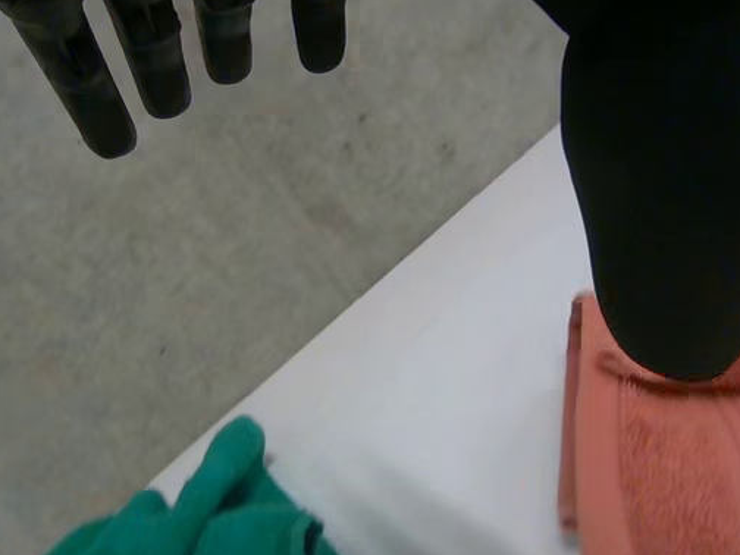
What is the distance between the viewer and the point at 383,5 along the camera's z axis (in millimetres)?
693

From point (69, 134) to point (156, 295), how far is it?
0.179 meters

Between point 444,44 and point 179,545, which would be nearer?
point 179,545

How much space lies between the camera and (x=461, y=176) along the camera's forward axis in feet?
2.476

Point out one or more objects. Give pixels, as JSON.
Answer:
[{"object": "orange towel", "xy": [702, 499]}]

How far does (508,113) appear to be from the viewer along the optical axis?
785mm

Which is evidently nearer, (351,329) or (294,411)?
(294,411)

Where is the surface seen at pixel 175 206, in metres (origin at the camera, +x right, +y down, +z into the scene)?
(-0.204, -0.075, 0.593)

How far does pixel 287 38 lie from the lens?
0.640 metres

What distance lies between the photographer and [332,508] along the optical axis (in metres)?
0.370

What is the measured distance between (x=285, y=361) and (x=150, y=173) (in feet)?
0.825

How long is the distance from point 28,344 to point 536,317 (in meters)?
0.465

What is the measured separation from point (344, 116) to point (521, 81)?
0.274 metres

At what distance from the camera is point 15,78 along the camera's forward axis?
52.1 centimetres

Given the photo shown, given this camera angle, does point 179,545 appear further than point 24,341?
No

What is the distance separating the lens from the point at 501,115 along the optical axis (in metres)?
0.779

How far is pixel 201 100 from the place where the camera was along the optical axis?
601 mm

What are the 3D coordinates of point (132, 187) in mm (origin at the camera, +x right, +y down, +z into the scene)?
(-241, -92, 573)
